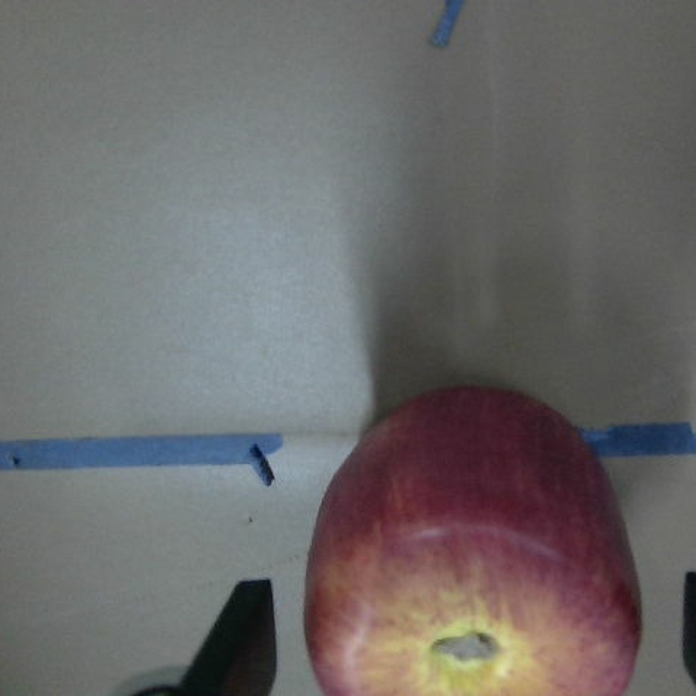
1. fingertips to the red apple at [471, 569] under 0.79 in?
No.
